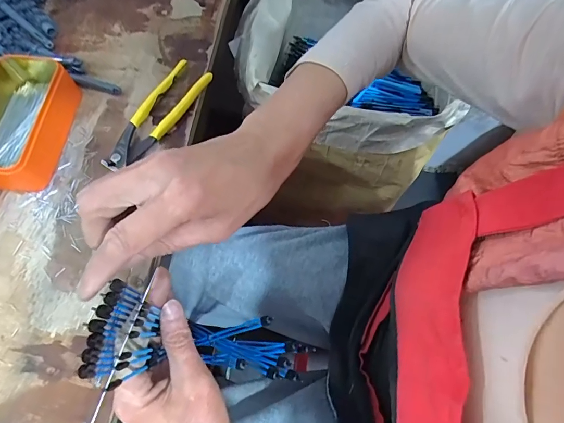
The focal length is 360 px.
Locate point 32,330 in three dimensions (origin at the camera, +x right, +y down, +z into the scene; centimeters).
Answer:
(-23.6, 11.3, 34.0)

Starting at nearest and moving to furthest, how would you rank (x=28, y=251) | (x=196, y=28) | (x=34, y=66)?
(x=28, y=251)
(x=34, y=66)
(x=196, y=28)

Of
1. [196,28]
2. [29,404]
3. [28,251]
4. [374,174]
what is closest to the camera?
[29,404]

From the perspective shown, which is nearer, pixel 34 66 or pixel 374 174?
pixel 34 66

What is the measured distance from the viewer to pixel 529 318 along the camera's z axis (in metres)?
0.205

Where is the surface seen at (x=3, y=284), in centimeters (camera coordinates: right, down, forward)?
(-27.5, 7.2, 35.4)

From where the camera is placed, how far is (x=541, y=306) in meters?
0.201

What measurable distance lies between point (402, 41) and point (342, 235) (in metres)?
0.242

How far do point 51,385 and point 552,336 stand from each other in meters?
0.386

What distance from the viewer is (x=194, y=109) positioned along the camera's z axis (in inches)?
17.10

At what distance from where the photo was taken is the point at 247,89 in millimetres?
496

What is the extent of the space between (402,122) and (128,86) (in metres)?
0.355

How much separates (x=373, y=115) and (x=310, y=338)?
0.311m

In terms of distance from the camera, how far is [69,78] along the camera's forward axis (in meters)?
0.417

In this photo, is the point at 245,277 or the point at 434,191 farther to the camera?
the point at 434,191

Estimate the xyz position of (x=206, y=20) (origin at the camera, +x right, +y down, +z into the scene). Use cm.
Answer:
(-10.0, -25.4, 47.8)

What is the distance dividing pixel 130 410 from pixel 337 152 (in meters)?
0.425

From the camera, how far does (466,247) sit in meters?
0.236

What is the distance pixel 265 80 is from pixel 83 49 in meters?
0.238

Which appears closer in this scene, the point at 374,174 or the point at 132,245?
the point at 132,245

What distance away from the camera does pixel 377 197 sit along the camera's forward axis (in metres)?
0.668

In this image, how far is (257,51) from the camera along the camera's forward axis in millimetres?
496

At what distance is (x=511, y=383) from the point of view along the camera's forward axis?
20.6cm
